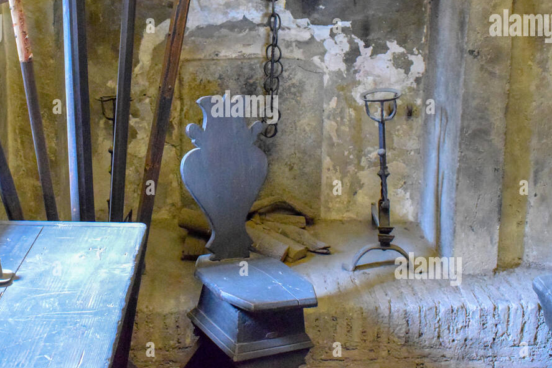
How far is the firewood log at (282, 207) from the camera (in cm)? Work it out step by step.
Opposite edges: (250, 208), (314, 216)
Real span ~ 35.9 cm
Span in the image = sqrt((314 - 250)**2 + (216 - 208)**2) = 64 px
Focal length ~ 730 px
Distance from the camera = focal length * real span / span in the image = 730 * 35.9 / 64 = 409.5 cm
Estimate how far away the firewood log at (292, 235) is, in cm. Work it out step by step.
Opposite edges: (266, 220), (329, 253)
Real span ~ 37.9 cm
Span in the image = sqrt((329 - 266)**2 + (253 - 220)**2) = 71 px
Distance from the camera = focal length * real span / span in the image = 730 * 37.9 / 71 = 389.7 cm
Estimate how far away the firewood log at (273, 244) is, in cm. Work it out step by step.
Opposite edges: (246, 228), (306, 256)
Real span ~ 33.5 cm
Span in the image = sqrt((306 - 246)**2 + (256 - 228)**2) = 66 px
Distance from the camera = focal length * real span / span in the image = 730 * 33.5 / 66 = 370.5 cm
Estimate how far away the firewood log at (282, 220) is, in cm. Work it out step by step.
Opposite edges: (255, 215), (306, 222)
Real span ~ 28.5 cm
Span in the image = sqrt((306 - 255)**2 + (222 - 215)**2) = 51 px
Distance from the camera = focal length * real span / span in the image = 730 * 28.5 / 51 = 407.9 cm
